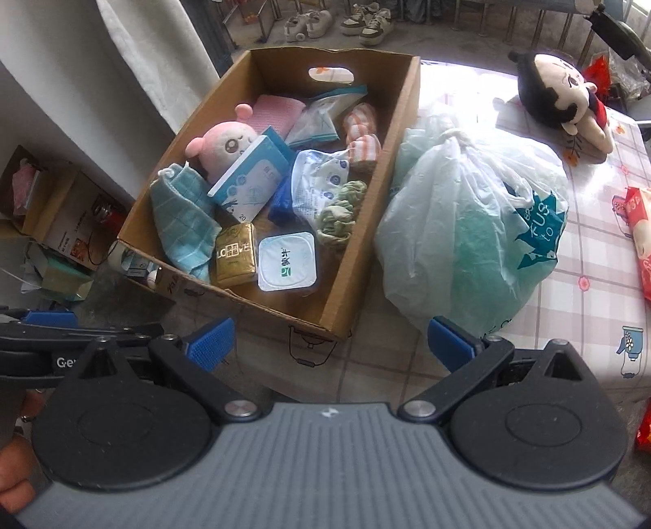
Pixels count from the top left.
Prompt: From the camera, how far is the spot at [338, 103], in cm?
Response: About 42.3 cm.

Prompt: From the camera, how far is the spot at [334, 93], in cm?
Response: About 45.5 cm.

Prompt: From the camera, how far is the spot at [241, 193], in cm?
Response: About 38.6 cm.

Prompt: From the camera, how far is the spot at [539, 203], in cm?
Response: About 21.6 cm.

